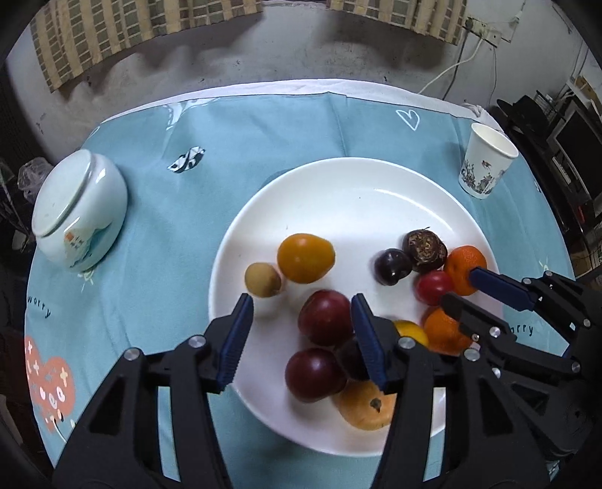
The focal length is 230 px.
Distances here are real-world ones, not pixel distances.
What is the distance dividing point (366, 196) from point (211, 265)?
15.5 centimetres

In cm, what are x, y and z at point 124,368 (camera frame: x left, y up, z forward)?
(6.1, -4.5, 5.3)

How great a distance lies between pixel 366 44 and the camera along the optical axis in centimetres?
57.3

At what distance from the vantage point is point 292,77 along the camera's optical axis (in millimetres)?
696

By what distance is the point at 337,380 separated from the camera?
0.12 metres

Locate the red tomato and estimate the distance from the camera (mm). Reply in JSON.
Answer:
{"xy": [432, 287], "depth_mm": 156}

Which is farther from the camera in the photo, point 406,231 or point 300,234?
point 406,231

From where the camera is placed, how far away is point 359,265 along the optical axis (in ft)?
0.62

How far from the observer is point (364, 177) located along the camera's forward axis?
0.21 meters

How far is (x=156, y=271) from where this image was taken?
181 mm

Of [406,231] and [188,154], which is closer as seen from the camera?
[406,231]

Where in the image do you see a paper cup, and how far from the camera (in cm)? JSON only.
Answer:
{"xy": [485, 165], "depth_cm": 19.7}

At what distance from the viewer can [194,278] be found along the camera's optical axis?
180 millimetres

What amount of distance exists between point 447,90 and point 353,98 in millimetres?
781

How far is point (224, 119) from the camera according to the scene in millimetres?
271

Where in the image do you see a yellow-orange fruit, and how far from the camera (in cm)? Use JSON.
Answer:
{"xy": [306, 258], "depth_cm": 15.7}

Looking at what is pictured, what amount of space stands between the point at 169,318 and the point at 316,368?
0.418 ft

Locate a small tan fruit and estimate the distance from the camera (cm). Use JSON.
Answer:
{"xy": [263, 280], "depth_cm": 15.7}

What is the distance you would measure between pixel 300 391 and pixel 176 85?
953 millimetres

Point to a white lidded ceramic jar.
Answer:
(78, 210)

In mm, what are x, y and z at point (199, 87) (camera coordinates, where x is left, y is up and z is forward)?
(375, 560, 664)

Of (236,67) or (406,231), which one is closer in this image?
(406,231)

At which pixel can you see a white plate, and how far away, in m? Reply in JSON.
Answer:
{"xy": [338, 196], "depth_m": 0.210}
